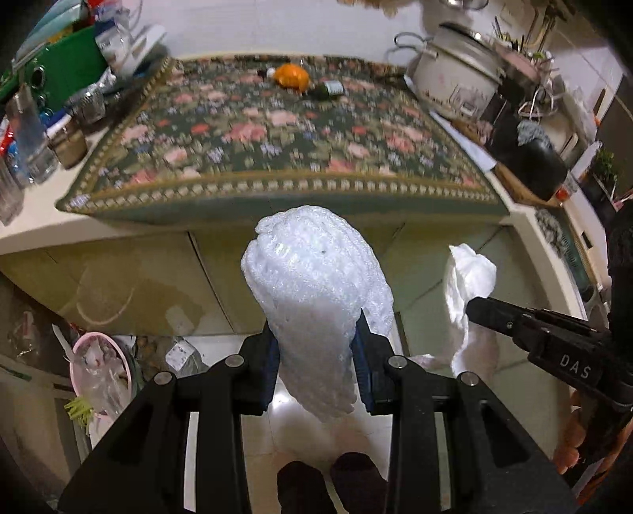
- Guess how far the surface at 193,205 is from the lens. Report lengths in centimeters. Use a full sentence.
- The camera is separated from the surface at 193,205 by 24 cm.
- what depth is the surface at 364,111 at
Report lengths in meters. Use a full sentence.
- The depth of the surface at 364,111 is 0.43 m.
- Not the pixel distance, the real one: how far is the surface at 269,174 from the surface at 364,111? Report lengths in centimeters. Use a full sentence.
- Between the surface at 269,174 and the surface at 364,111, the distance is 30 cm.
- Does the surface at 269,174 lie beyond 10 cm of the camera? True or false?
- true
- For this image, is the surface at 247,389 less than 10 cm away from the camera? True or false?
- true
